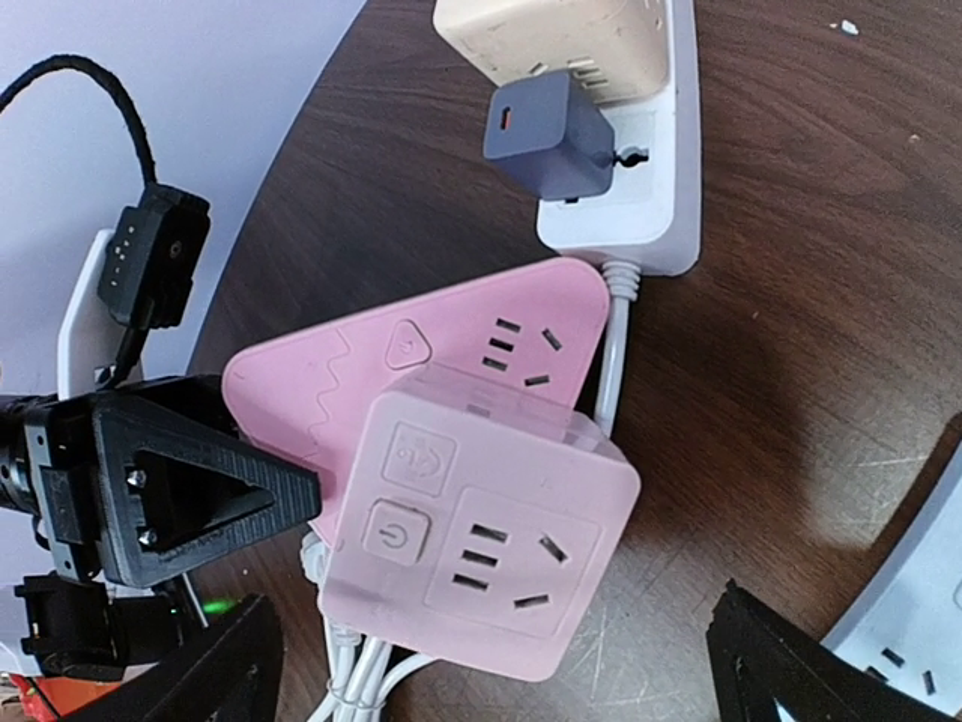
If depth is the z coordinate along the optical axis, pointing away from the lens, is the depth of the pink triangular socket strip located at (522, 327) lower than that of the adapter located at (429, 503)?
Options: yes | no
no
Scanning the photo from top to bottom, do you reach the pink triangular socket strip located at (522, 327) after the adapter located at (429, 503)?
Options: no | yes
no
